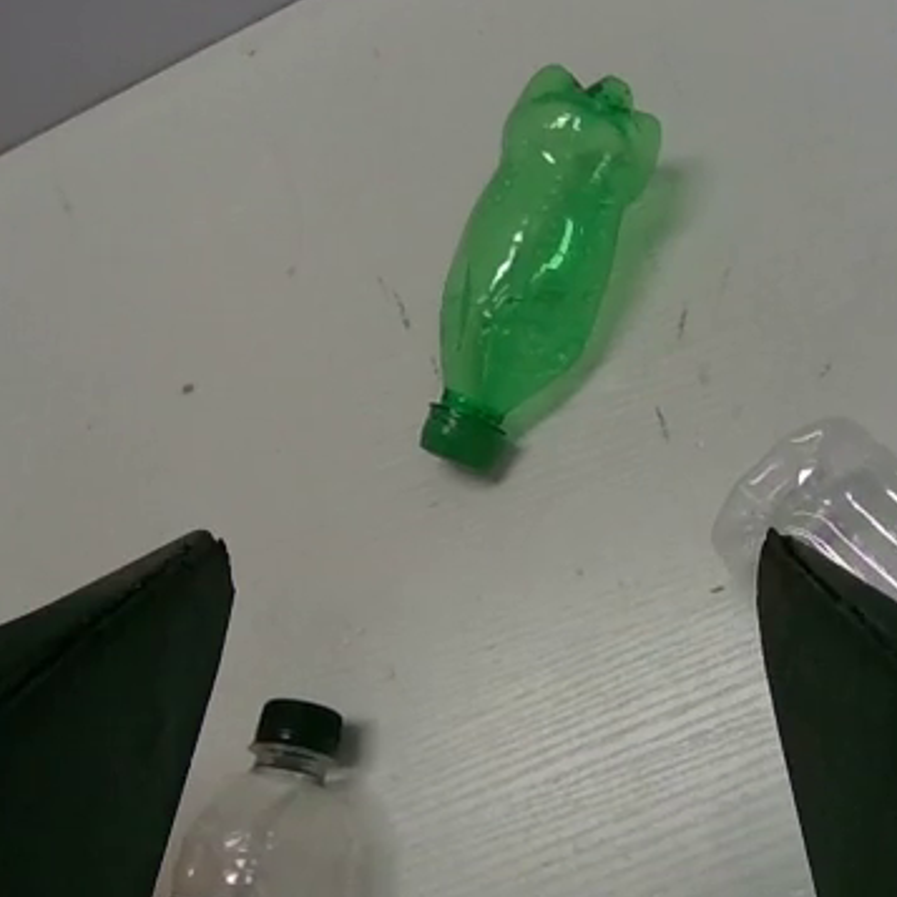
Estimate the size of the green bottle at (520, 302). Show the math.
Physical span ≈ 15.8 cm
Edges: (459, 465), (604, 79)
Apparent span = √((604 - 459)² + (465 - 79)²) = 412 px
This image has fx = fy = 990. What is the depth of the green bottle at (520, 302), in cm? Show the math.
Distance = focal length × physical span / apparent span = 990 × 15.8 / 412 = 38.0 cm
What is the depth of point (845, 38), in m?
0.42
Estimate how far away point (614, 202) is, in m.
0.38
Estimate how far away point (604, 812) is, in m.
0.33
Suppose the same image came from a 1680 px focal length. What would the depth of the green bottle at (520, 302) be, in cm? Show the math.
Distance = focal length × physical span / apparent span = 1680 × 15.8 / 412 = 64.4 cm
